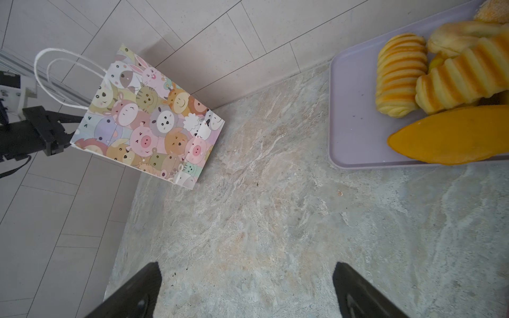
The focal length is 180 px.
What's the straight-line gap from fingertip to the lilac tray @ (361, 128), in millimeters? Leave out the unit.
354
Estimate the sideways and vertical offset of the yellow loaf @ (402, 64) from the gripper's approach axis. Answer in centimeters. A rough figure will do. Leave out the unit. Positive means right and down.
[27, -10]
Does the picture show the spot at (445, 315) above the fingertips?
no
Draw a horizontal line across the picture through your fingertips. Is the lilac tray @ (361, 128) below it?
no
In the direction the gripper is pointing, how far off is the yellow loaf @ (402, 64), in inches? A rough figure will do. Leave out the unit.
11
